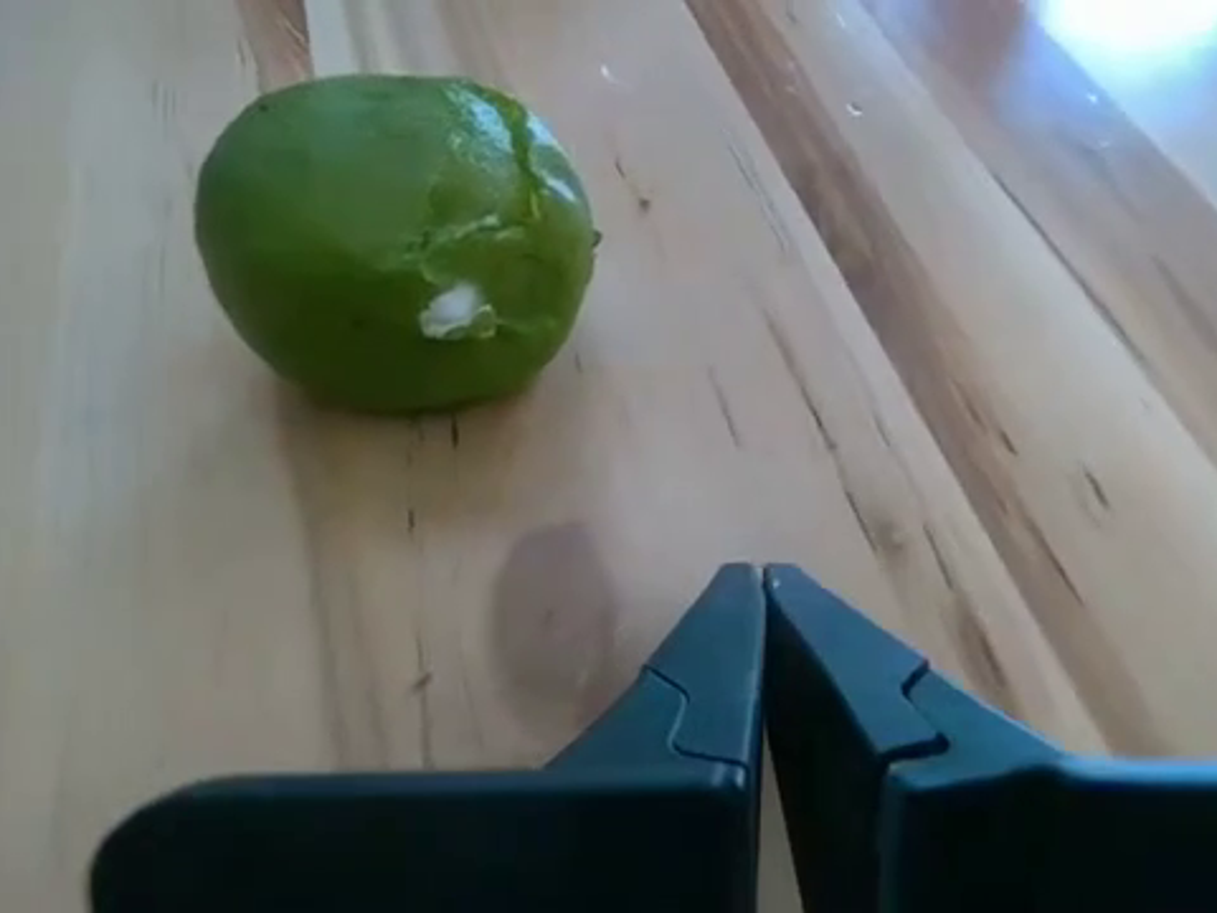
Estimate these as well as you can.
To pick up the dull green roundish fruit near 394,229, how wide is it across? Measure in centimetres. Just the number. 5.3
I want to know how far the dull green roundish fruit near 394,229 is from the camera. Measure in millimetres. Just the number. 106
